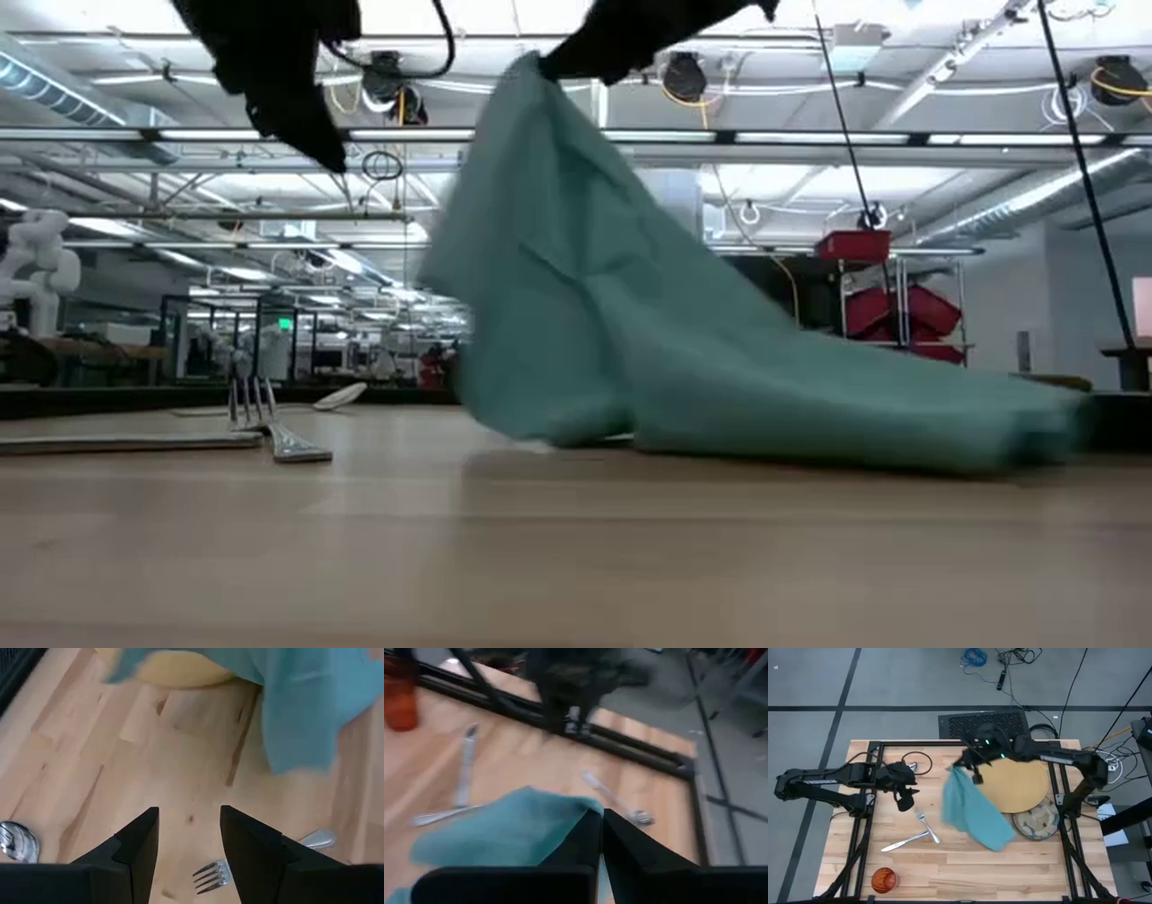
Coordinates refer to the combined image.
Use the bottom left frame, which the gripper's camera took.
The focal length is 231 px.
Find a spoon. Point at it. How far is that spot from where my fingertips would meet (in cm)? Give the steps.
Where the fingertips would meet: at (190, 819), depth ≈ 11.0 cm
Spoon: at (16, 841), depth ≈ 27.4 cm
Forward = object depth - fingertip depth = 27.4 - 11.0 = 16.4 cm
Right of the fingertips ≈ -19.3 cm
Down from the fingertips ≈ 5.7 cm
Total distance = √(forward² + right² + down²) = √(16.4² + (-19.3)² + 5.7²) = 26.0 cm
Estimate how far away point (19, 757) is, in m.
0.328
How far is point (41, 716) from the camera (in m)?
0.349
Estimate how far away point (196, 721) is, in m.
0.344
